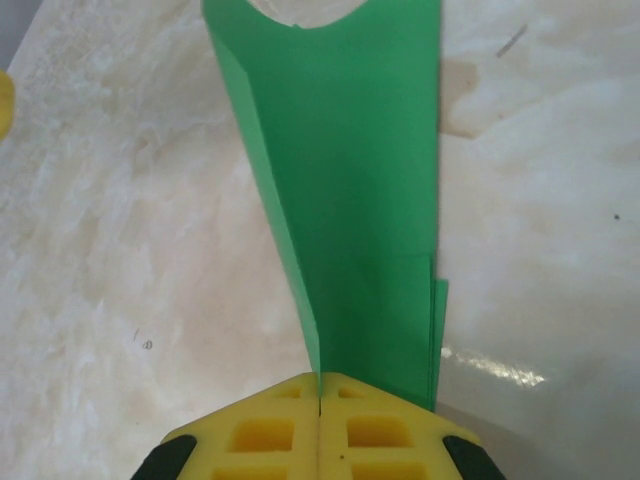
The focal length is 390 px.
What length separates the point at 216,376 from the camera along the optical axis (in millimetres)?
127

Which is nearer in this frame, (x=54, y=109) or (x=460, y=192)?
(x=460, y=192)

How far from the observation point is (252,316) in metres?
0.127

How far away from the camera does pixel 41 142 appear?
290 mm

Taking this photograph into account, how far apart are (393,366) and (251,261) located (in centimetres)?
6.1

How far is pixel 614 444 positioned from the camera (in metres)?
0.072

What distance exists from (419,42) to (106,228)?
0.165m

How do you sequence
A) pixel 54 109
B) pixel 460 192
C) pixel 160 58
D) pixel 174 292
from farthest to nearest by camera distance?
1. pixel 54 109
2. pixel 160 58
3. pixel 174 292
4. pixel 460 192

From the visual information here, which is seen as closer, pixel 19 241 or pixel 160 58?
pixel 160 58

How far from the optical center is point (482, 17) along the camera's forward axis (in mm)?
118

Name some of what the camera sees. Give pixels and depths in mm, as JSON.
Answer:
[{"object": "paper plane", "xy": [350, 200], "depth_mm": 117}, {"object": "marble-look tabletop", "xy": [120, 250], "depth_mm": 182}]

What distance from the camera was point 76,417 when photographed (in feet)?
0.521

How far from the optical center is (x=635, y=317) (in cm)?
7.6

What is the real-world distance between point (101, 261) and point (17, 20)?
0.462 m

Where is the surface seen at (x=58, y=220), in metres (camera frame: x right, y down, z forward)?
(-0.154, -0.014, 0.229)

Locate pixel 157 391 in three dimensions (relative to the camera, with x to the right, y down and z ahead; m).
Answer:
(-0.058, 0.052, 0.139)

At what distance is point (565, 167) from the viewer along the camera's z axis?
0.092m

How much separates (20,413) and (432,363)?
19.6cm
